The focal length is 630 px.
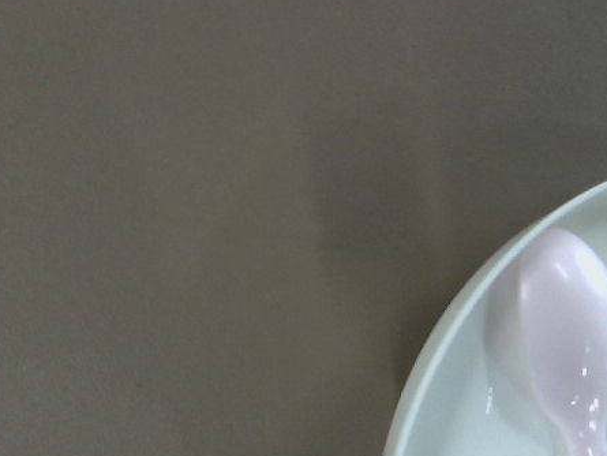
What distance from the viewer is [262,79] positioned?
0.18m

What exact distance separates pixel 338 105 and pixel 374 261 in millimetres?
47

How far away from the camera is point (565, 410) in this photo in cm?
17.4

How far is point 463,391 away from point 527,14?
0.363 feet

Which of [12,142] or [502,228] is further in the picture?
[502,228]

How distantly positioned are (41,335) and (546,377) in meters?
0.14

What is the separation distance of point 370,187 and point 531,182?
0.05m

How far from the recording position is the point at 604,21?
0.19m

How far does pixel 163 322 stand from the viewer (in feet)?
0.59

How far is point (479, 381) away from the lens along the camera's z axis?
17.0 cm

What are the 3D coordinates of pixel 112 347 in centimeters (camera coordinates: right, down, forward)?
(-5.3, 3.3, 17.9)

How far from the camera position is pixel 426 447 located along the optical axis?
0.17 meters

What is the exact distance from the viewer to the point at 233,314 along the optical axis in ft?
0.60

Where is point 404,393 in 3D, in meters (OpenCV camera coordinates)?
(0.027, 0.044, 0.170)

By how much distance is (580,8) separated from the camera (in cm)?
18.6

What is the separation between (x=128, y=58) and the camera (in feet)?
0.56

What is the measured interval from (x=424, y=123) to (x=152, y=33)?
0.08 metres

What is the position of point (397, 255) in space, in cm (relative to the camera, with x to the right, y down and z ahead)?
(2.8, 0.8, 18.7)
